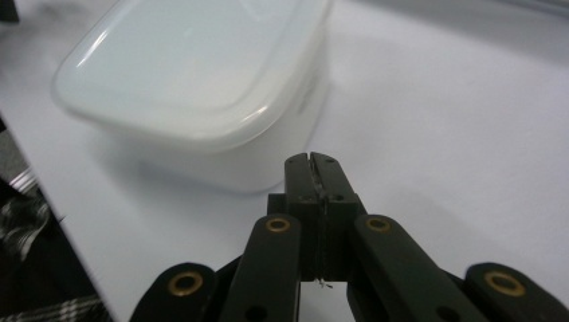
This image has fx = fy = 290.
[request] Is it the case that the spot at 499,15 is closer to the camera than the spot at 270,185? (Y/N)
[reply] N
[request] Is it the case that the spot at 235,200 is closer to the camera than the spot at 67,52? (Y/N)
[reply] Y
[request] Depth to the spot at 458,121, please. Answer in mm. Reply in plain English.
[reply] Roughly 166 millimetres.
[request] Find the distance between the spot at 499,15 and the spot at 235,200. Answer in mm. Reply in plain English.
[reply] Close to 214 millimetres.
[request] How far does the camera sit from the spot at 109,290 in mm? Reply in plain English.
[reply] Depth: 156 millimetres.
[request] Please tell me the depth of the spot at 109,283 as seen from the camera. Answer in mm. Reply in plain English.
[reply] I'd say 158 millimetres.
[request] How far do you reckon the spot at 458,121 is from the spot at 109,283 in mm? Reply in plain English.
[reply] roughly 214 millimetres
